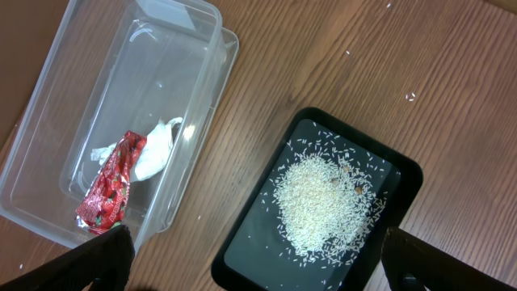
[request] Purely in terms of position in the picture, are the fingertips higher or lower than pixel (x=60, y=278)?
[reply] Higher
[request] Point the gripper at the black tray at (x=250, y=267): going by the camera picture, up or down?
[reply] Down
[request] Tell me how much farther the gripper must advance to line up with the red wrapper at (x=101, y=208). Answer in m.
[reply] About 0.190m
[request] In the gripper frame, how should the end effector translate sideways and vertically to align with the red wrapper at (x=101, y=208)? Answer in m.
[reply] 0.196m left; 0.138m down
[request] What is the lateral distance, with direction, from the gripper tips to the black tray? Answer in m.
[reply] 0.010m left
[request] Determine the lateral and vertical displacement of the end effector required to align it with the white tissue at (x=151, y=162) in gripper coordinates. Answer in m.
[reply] 0.147m left; 0.102m down
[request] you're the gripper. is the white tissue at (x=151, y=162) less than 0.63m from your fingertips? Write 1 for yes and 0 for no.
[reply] 1
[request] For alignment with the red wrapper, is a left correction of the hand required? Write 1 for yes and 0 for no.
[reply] 1
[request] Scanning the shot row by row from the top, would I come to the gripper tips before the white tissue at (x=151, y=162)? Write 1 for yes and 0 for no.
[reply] 0
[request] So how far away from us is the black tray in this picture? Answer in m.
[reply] About 0.382m
